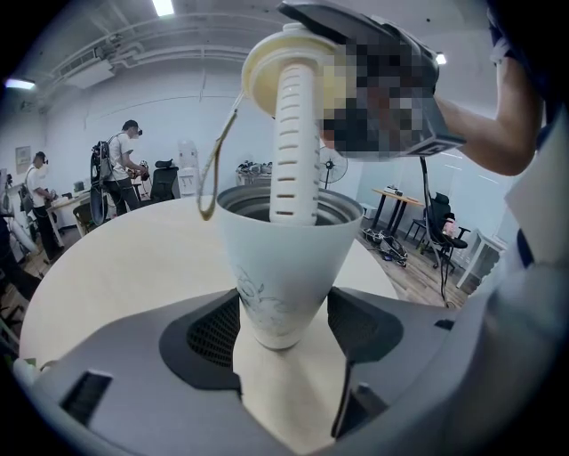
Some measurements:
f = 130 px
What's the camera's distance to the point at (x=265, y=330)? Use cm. about 9.1 cm
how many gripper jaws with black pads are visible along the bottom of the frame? Two
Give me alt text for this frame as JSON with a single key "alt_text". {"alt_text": "Wrist-camera view of a white tumbler on a round table, with a lid and slotted tube held above its opening"}
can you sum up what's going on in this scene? A white tumbler stands on a pale round table between two gripper jaws, while a second device on the right holds a cream lid with a slotted tube reaching into the opening. Behind it is a bright white room with desks, office chairs and a fan, and people working off to the left.
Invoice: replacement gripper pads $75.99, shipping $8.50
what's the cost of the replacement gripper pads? $75.99
